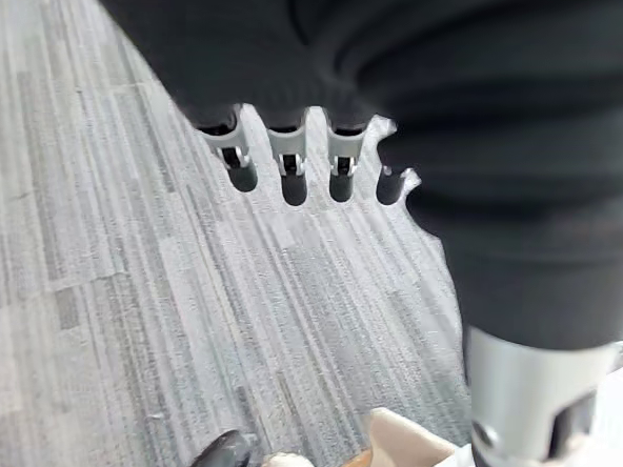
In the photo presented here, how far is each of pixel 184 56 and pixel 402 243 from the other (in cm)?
74.2

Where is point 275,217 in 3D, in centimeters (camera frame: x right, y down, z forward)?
(-8.3, -3.7, 73.8)

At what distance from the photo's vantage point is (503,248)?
58 millimetres

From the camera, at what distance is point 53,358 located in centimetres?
55.4

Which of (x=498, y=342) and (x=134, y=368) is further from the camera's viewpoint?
(x=134, y=368)

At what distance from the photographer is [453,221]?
0.061m

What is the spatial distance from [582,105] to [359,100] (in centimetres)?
3.8

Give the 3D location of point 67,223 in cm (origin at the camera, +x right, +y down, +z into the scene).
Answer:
(-49.2, -2.0, 67.1)

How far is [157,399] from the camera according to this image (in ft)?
1.800

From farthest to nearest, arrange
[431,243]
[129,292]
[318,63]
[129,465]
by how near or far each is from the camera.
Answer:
1. [431,243]
2. [129,292]
3. [129,465]
4. [318,63]

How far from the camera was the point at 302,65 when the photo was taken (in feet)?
0.213

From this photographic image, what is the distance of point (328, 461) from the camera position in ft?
1.763

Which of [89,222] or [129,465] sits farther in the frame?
[89,222]

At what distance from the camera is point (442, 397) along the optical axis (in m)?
0.612

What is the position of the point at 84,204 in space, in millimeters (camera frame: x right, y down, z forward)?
(-474, -60, 694)

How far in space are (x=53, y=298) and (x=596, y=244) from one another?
0.762 m

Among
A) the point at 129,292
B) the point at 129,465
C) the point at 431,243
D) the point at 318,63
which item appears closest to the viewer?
the point at 318,63

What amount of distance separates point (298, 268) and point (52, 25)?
0.930 meters

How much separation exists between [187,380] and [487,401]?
58.9 centimetres

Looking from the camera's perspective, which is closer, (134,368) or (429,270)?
(134,368)

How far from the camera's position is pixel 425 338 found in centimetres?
66.6

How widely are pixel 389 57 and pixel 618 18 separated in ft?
0.090

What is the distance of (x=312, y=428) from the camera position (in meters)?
0.558
